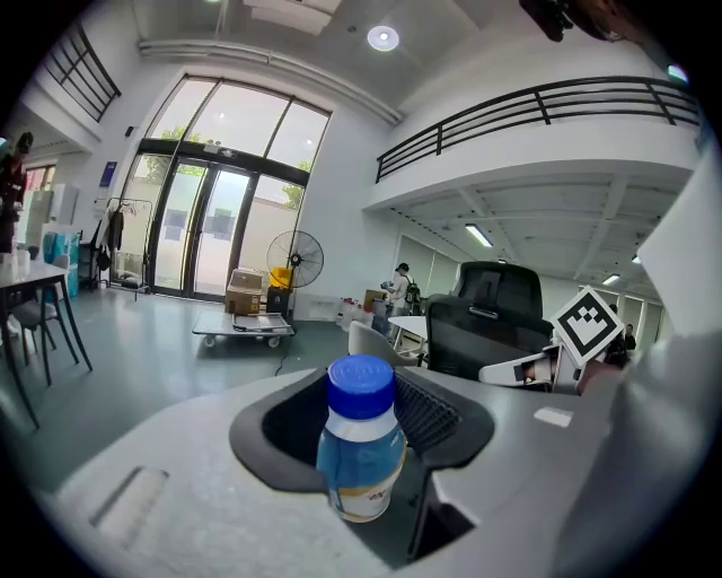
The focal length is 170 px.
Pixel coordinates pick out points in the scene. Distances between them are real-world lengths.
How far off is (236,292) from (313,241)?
128.0 centimetres

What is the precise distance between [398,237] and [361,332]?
11.887 feet

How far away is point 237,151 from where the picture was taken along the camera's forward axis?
84.60 inches

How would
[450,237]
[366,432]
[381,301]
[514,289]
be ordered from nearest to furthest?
[366,432], [514,289], [381,301], [450,237]

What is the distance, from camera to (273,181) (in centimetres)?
267.5

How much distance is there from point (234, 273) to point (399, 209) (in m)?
3.550

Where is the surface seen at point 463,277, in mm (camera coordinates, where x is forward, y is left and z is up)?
(624, -410, 38)

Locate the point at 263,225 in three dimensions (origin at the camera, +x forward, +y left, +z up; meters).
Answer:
(2.751, 1.759, 1.113)

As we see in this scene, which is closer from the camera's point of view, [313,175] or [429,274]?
[313,175]

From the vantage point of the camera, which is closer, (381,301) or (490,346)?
(490,346)

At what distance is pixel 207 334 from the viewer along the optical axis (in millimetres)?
1309

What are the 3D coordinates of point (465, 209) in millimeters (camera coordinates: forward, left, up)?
(2770, -1974, 1460)

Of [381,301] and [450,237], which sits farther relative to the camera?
[450,237]

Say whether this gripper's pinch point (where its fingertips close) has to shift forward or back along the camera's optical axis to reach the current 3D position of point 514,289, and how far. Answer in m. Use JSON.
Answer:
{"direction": "forward", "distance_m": 0.328}

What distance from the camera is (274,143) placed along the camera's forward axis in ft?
8.047

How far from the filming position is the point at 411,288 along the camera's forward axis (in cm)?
314.4

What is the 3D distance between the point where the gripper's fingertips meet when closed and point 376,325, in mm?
3484

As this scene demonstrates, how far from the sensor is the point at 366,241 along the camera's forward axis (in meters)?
3.593

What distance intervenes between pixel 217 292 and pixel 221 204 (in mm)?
1556

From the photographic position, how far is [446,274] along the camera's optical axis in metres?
5.464

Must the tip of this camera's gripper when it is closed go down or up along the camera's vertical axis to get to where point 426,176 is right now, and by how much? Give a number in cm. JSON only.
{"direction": "up", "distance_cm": 158.2}

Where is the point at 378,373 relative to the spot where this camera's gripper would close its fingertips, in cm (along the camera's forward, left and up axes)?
(-0.9, -0.3, -0.1)

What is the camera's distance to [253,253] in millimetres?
2746

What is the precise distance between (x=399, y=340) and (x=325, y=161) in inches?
133.14

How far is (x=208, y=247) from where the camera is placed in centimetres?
232.9

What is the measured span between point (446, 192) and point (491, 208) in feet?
2.945

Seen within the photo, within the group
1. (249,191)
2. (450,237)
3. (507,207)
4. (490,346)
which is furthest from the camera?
(450,237)
